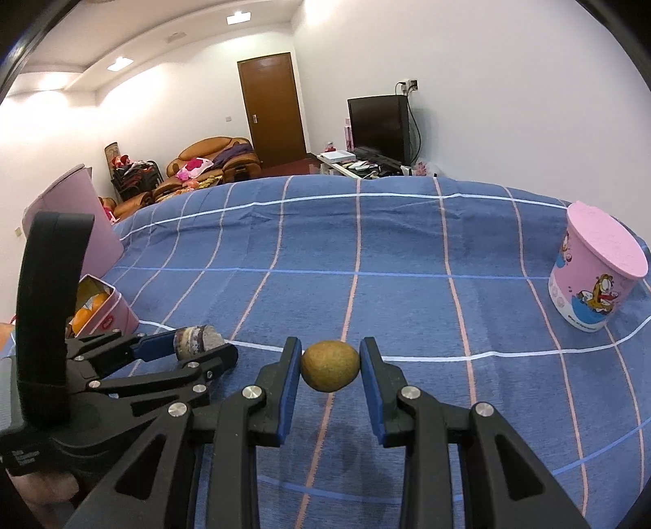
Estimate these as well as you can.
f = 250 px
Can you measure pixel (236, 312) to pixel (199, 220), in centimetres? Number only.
18.2
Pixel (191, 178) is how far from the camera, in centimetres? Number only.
270.4
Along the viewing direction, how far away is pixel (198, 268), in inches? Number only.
11.1
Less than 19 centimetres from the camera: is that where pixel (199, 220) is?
Nope
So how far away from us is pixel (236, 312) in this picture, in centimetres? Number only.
21.5
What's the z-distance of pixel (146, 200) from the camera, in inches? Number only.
104.8
